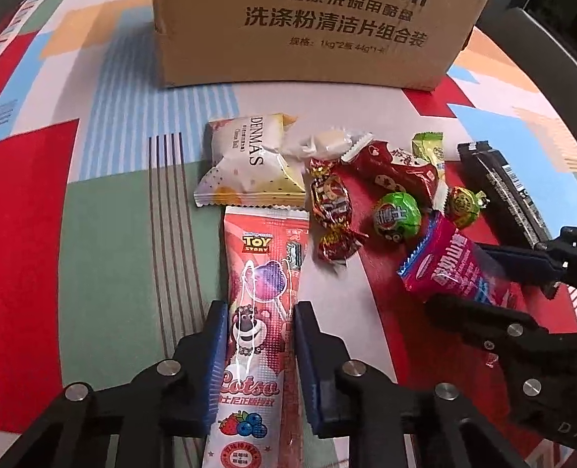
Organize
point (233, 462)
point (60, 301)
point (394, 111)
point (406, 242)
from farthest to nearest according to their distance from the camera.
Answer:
point (394, 111) > point (406, 242) > point (60, 301) > point (233, 462)

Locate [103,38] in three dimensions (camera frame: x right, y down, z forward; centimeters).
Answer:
(-16.9, -18.6, 20.9)

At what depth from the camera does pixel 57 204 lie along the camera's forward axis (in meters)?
0.132

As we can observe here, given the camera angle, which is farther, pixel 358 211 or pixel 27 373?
pixel 358 211

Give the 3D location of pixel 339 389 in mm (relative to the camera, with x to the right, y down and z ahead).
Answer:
(15, 43, 77)

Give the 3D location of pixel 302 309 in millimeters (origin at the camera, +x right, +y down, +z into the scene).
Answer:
(6, 29, 117)

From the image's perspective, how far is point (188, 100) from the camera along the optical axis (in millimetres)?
182

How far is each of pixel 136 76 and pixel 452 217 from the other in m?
0.232

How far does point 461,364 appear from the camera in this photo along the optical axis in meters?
0.136

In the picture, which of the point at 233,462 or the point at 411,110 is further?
the point at 411,110

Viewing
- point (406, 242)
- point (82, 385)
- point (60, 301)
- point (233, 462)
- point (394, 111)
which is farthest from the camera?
point (394, 111)

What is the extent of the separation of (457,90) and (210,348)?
0.329 m

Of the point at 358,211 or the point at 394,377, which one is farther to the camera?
the point at 358,211

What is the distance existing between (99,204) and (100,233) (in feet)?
0.057

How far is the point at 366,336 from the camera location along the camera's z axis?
0.443ft

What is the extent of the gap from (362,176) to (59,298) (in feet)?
0.570

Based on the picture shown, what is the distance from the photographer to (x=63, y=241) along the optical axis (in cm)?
12.5

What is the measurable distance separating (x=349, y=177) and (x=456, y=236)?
0.070 metres

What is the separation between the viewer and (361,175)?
6.90 inches

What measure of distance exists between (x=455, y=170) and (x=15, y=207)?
290mm

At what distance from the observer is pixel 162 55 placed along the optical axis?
0.154 m

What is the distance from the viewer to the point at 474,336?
10.6 cm

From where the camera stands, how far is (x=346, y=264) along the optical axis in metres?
0.149
